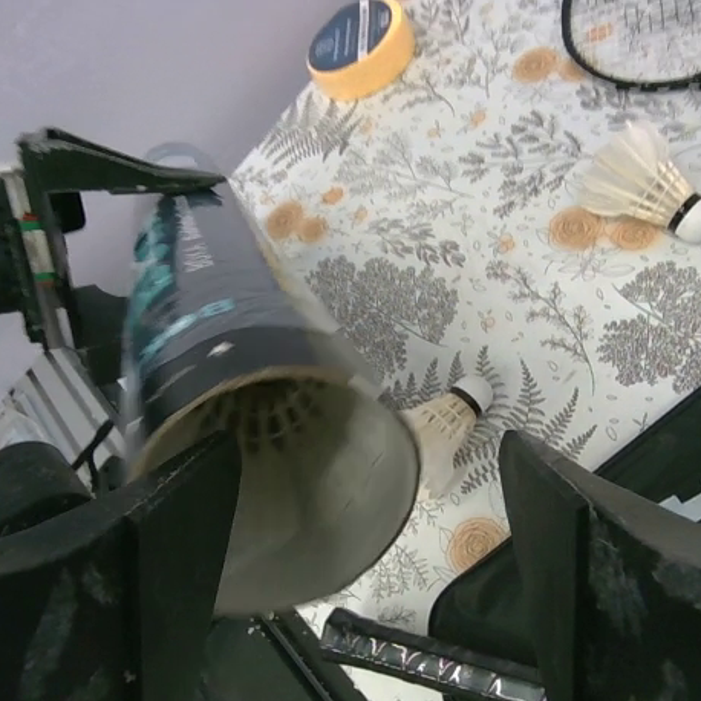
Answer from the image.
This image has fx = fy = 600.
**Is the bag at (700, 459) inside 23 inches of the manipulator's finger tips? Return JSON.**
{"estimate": true}

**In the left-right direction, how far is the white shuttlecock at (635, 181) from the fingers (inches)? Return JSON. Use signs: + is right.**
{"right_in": 6.7}

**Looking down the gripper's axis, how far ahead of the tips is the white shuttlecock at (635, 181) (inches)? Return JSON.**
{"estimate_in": 10.0}

